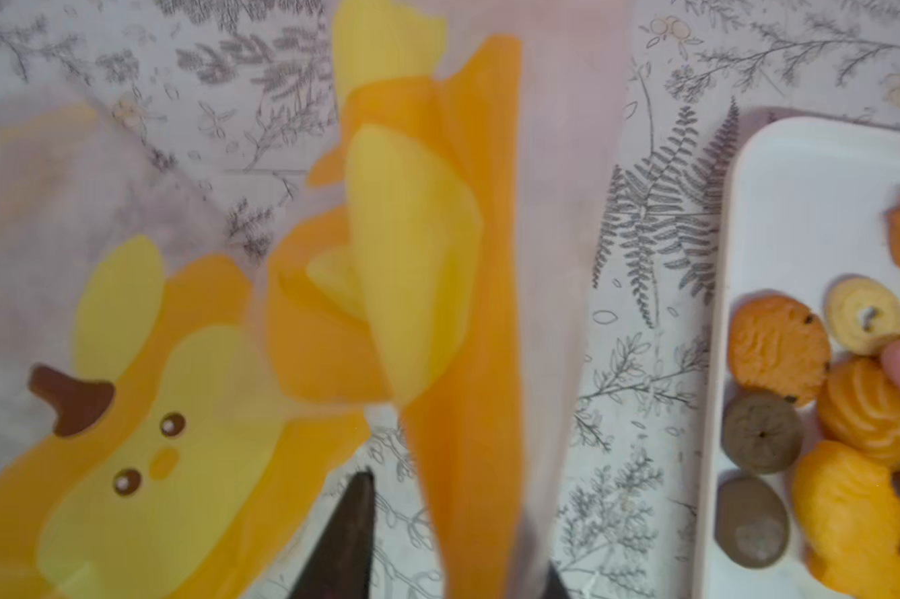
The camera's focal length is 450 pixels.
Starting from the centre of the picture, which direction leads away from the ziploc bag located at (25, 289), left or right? Right
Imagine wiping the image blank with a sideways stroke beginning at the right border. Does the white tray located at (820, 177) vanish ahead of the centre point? Yes
